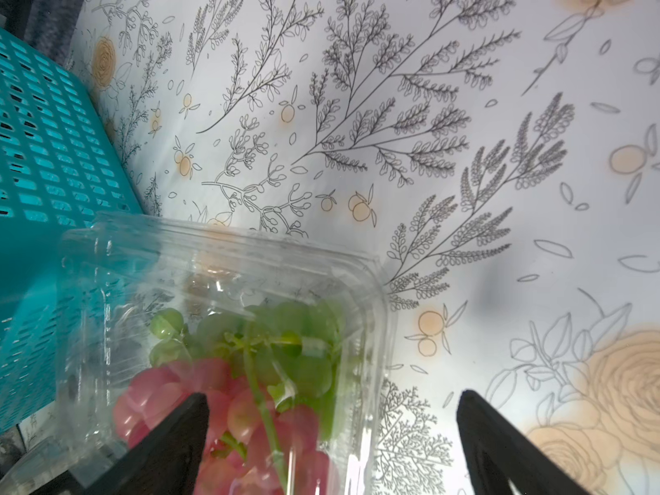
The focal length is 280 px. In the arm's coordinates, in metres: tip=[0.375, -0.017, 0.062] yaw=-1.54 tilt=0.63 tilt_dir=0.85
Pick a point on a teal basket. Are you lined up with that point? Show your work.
Teal basket: at (27, 170)
Going straight down, the gripper lands at: (379, 353)
Error right in the image ≈ -0.189 m
Error up in the image ≈ 0.089 m
Image right, in the arm's axes = (cos(yaw), sin(yaw)) = (cos(-1.54), sin(-1.54)) = (0.031, -1.000)
Image up, in the arm's axes = (-sin(yaw), cos(yaw)) = (1.000, 0.031)
Move = error right × image right + error up × image up = -0.189 × (0.031, -1.000) + 0.089 × (1.000, 0.031) = (0.083, 0.192) m
Goal = tip + move = (0.375, -0.017) + (0.083, 0.192) = (0.458, 0.175) m
Distance to move = √(0.083² + 0.192²) = 0.209 m
Lined up (within 0.02 m)? 0.209 ≥ 0.02, so no
